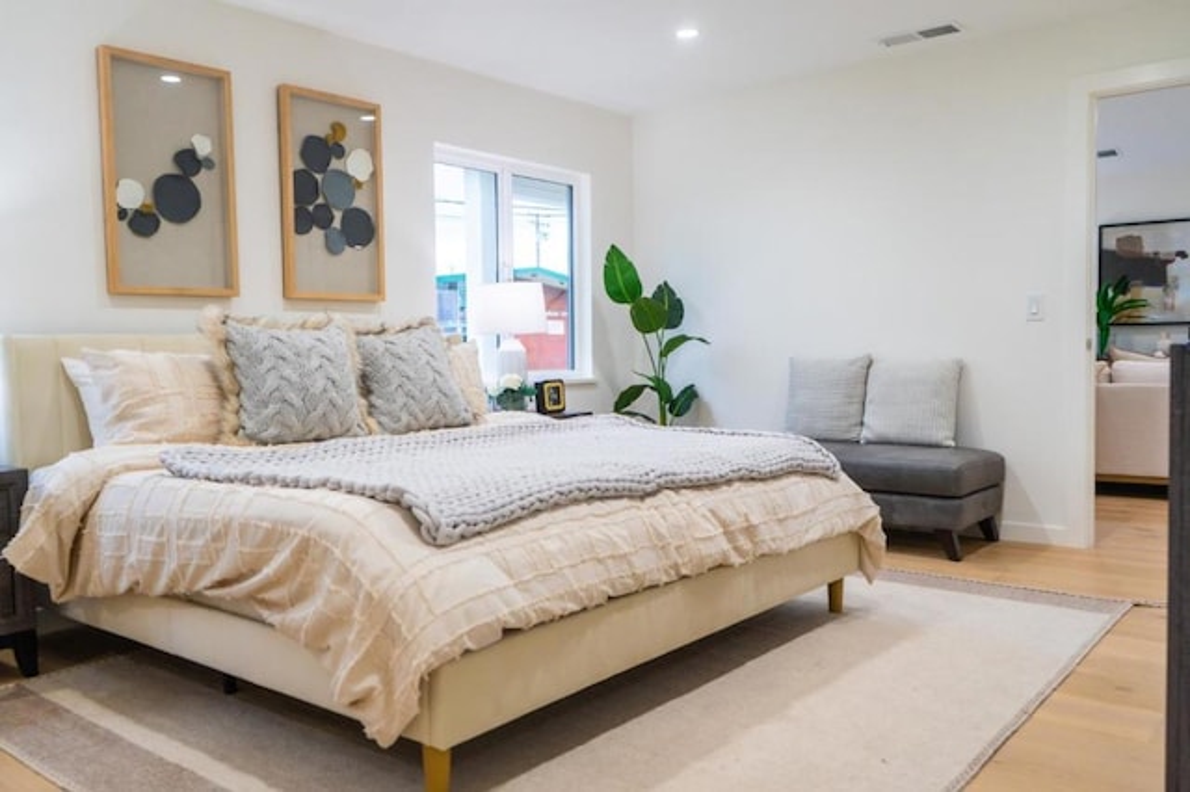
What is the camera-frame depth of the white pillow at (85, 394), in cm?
300.9
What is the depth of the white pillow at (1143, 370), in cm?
602.7
